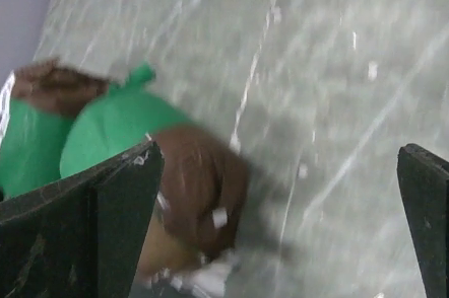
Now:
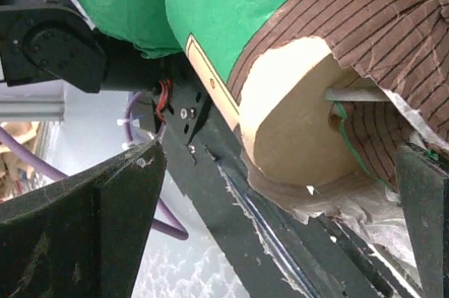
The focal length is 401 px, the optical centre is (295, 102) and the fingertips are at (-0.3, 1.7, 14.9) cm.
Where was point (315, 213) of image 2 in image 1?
[157, 279]
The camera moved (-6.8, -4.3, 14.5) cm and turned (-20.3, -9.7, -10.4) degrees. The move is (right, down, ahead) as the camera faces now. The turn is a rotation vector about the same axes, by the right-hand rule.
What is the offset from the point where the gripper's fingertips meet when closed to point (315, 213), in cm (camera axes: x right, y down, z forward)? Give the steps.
In image 1: (157, 279)
Lens distortion: small
With the camera's turn undone = (157, 279) rotated by (20.3, 9.7, 10.4) degrees = (223, 105)
Disparity in y = 105 − 213 = -108 px
Pixels from centre = 105 − 102 = 3 px
Depth = (focal length × move down − pixels from centre × move ahead) / disparity = (401 × (-4.3) − 3 × 14.5) / (-108) = (-1724.3 − 43.5) / (-108) = -1767.8 / (-108) = 16.4 cm
Right of the camera = (x − centre x) × depth / focal length = (315 − 295) × 16.4 / 401 = 0.8 cm
Down from the camera = (y − centre y) × depth / focal length = (213 − 102) × 16.4 / 401 = 4.5 cm
From the fingertips = (right, down, depth) − fingertips = (0.8, 4.5, 16.4) − (-0.3, 1.7, 14.9) = (1.1, 2.8, 1.5) cm
Between the fingers? no
